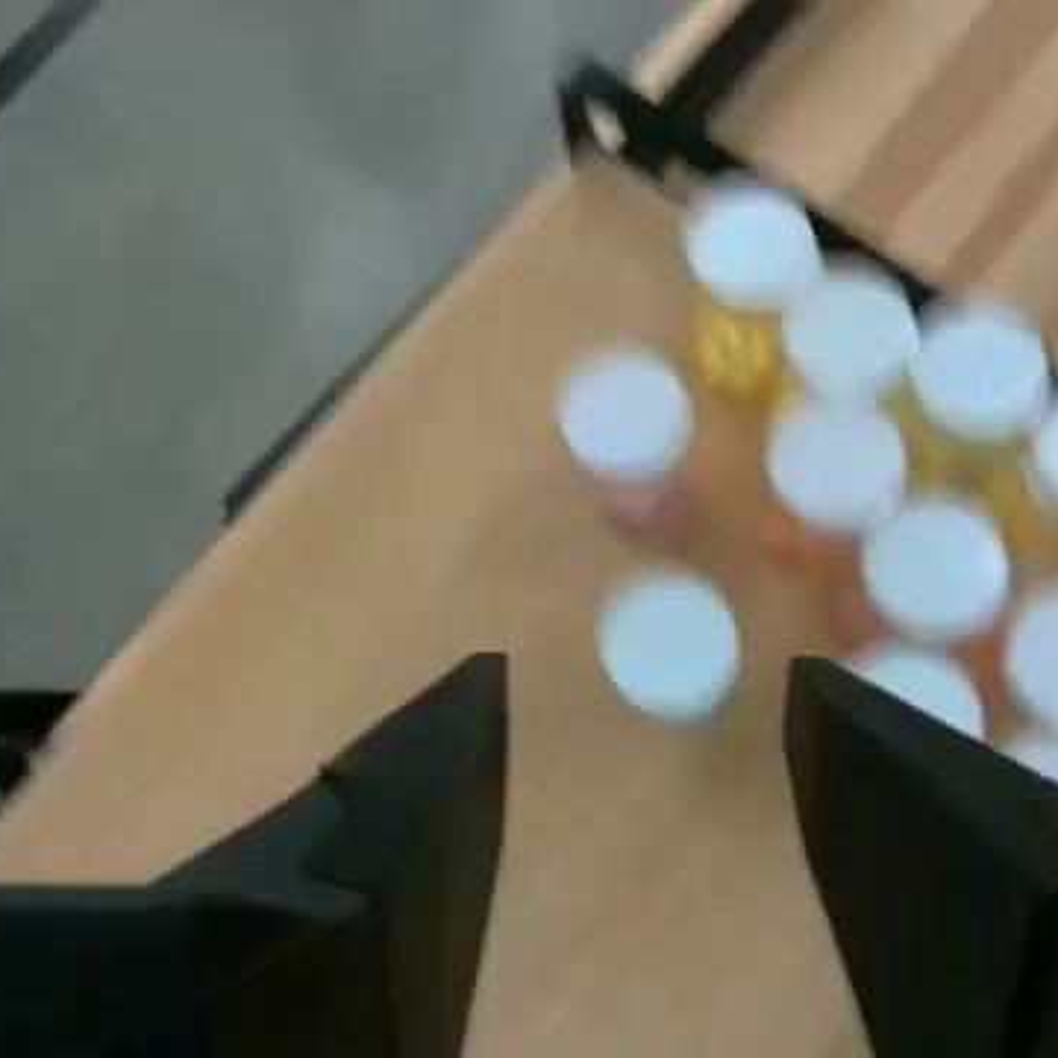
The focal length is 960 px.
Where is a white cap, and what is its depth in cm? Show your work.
Pixel: (665, 630)
Edges: (667, 571), (667, 721)
Apparent size = 721 - 571 = 150 px
Actual size ≈ 2.9 cm
Distance = focal length × actual size / apparent size = 960 × 2.9 / 150 = 18.6 cm
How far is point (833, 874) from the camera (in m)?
0.090
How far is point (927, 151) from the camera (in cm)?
41.9
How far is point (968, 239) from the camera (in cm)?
40.9
